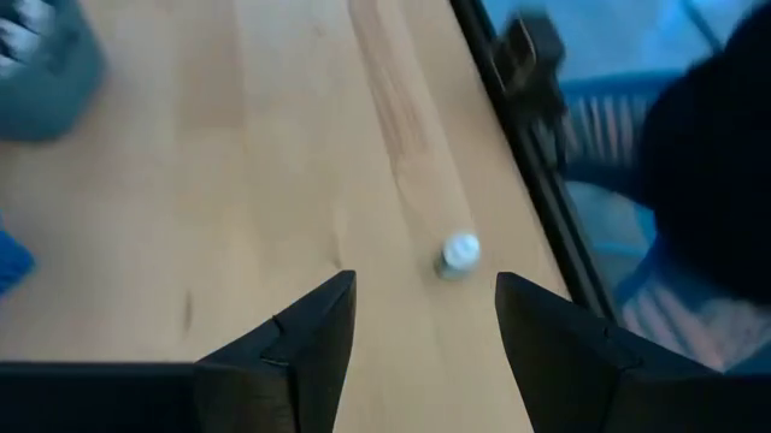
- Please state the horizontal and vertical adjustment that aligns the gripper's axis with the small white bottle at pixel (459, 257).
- Right 2.9 cm and down 4.0 cm.
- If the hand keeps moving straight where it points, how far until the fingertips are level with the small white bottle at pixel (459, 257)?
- 10.5 cm.
